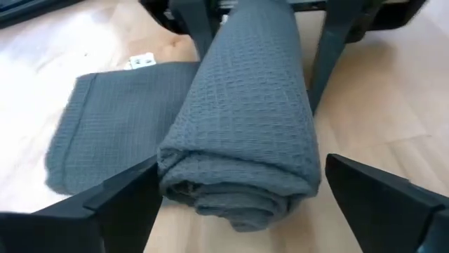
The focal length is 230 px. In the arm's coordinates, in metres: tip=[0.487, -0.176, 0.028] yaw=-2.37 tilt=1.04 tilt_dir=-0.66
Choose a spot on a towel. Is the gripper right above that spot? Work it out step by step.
Towel: at (245, 120)
Going straight down, the gripper lands at: (247, 168)
Error right in the picture ≈ 0.005 m
Error up in the picture ≈ 0.004 m
Picture right, in the arm's axes = (cos(yaw), sin(yaw)) = (cos(-2.37), sin(-2.37)) = (-0.717, -0.697)
Picture up, in the arm's axes = (-sin(yaw), cos(yaw)) = (0.697, -0.717)
Move = error right × picture right + error up × picture up = 0.005 × (-0.717, -0.697) + 0.004 × (0.697, -0.717) = (-0.001, -0.006) m
Goal = tip + move = (0.487, -0.176) + (-0.001, -0.006) = (0.486, -0.182) m
Length of the move = √((-0.001)² + (-0.006)²) = 0.006 m
Lined up (within 0.02 m)? 0.006 < 0.02, so yes
